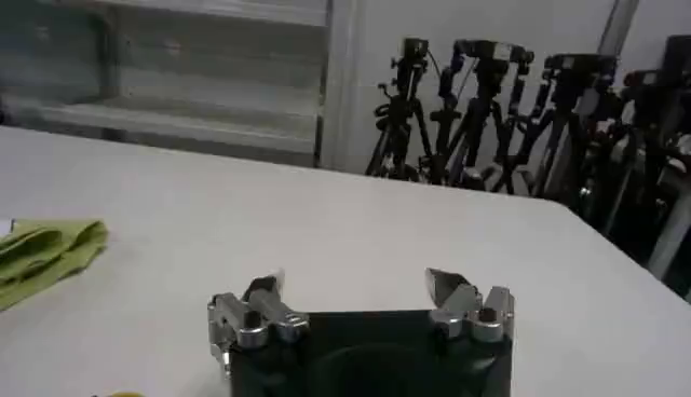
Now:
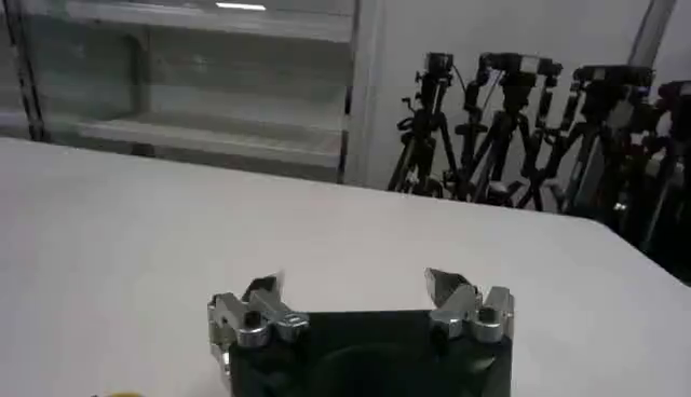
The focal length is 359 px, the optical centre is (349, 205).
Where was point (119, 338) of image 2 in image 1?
[83, 318]
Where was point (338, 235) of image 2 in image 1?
[308, 218]
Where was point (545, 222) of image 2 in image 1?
[510, 205]
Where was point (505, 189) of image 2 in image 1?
[479, 175]
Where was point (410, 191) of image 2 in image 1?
[387, 177]
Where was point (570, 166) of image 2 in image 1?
[540, 153]
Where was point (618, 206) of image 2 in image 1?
[583, 191]
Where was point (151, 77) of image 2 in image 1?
[120, 59]
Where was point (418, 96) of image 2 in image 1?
[394, 82]
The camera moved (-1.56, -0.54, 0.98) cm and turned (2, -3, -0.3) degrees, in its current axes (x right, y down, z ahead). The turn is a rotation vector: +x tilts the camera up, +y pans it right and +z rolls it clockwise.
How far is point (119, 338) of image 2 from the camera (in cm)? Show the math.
Match in image 1: (83, 318)
Lens distortion: small
With the camera's turn undone = (83, 318) rotated by (-2, 3, 0.3) degrees = (108, 326)
Parallax in y = 326 − 338 = -12 px
Pixels from centre = 326 − 205 = 121 px
Depth = (focal length × move down − pixels from centre × move ahead) / parallax = (359 × (-0.54) − 121 × 0.98) / (-12) = (-193.86 − 118.58) / (-12) = -312.44 / (-12) = 26.0 cm
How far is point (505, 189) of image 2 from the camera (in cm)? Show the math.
Match in image 1: (479, 175)
Lens distortion: small
With the camera's turn undone = (479, 175) rotated by (-2, 3, 0.3) degrees = (500, 188)
Parallax in x = 500 − 505 = -5 px, too small to triangulate
Depth by eye ≈ 126.3 cm
